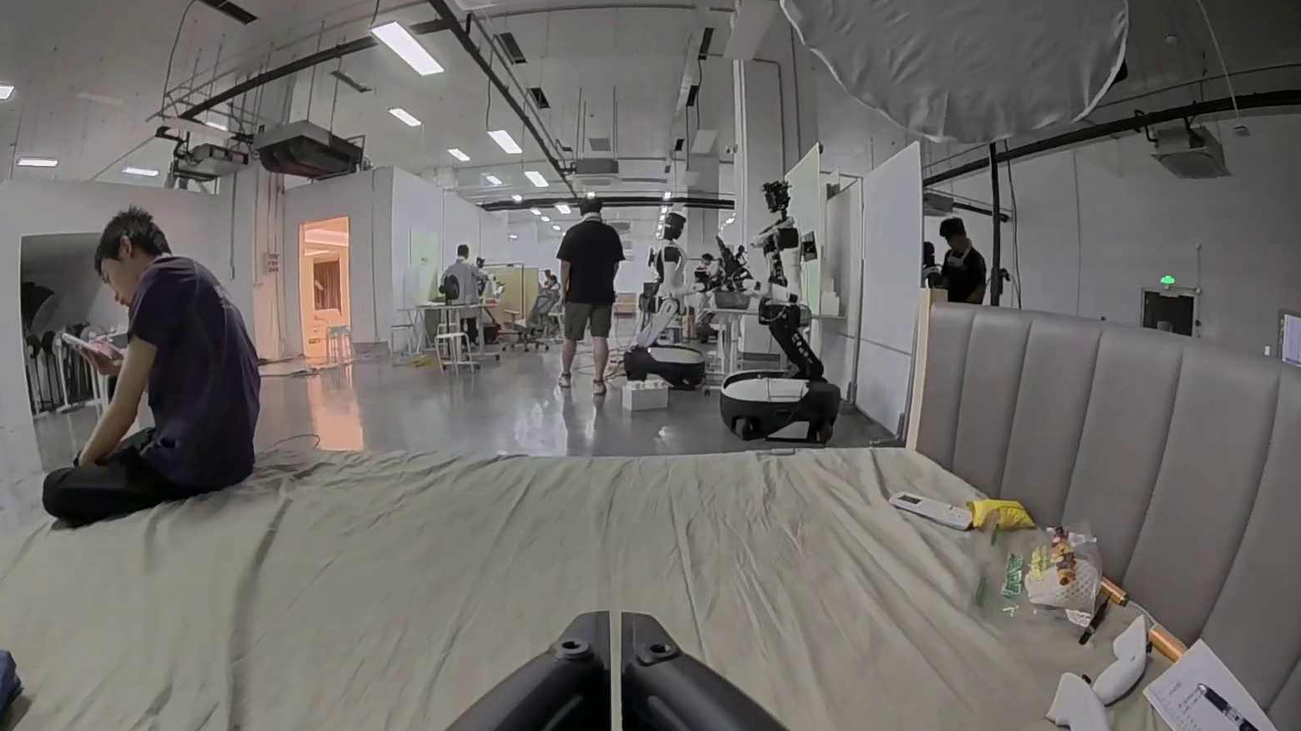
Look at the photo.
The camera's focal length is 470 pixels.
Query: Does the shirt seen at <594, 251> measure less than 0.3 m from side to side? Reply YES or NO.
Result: NO.
